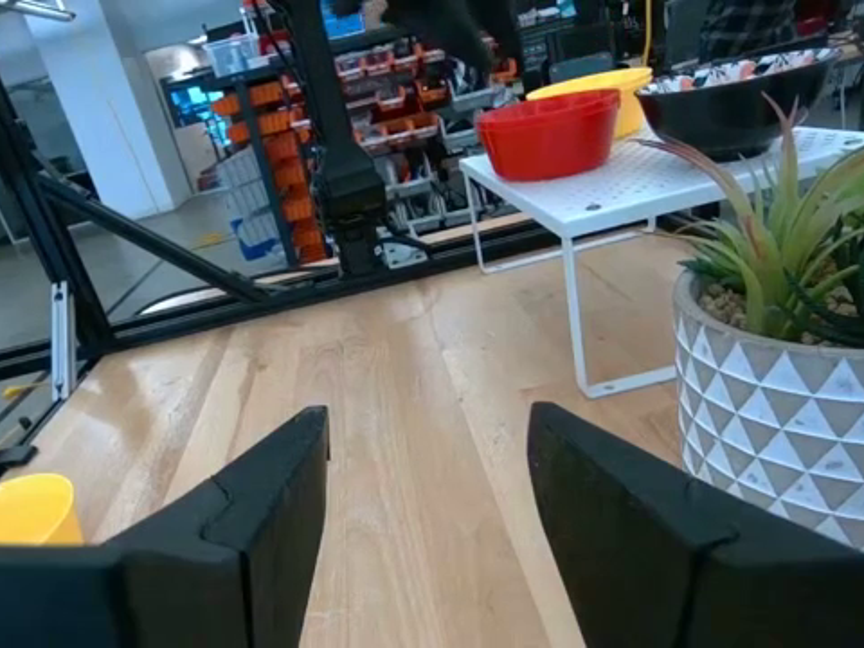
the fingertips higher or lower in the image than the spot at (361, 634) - higher
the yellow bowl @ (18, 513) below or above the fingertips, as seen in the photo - below
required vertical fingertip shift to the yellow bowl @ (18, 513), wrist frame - 21.5 cm down
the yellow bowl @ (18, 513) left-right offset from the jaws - 26.1 cm to the left
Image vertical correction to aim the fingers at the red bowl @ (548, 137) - up
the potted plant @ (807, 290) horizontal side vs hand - right
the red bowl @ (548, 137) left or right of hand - right
